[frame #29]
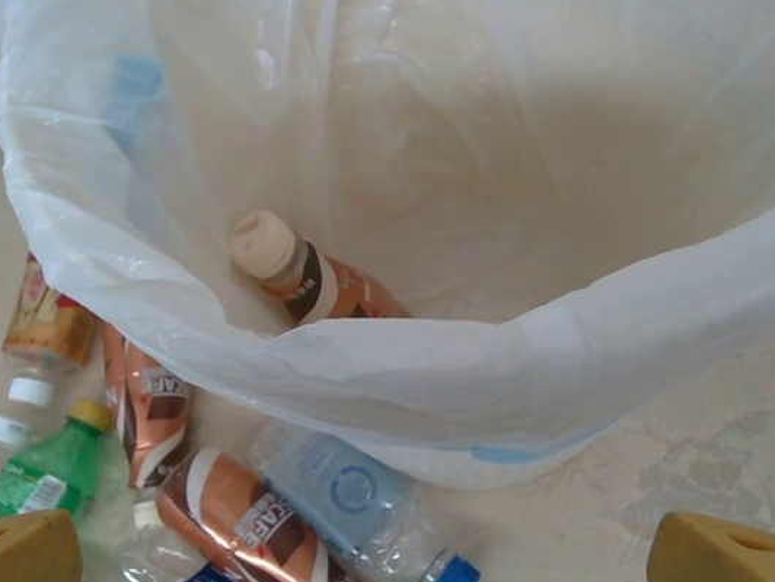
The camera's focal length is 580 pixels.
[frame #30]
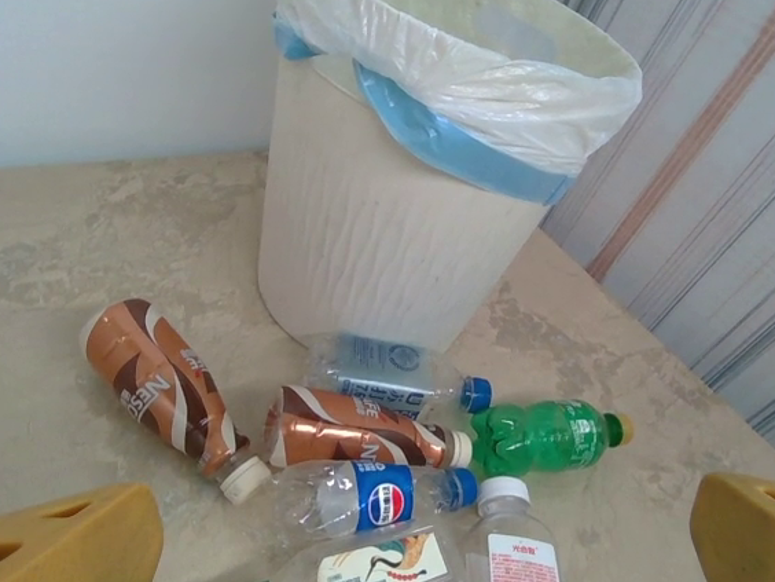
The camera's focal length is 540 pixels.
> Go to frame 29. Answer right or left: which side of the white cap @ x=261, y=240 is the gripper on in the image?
Right
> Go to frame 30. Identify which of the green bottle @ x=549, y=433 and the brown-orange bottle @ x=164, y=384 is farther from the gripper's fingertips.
The green bottle
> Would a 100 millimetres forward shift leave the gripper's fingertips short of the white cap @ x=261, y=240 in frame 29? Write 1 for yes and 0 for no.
1
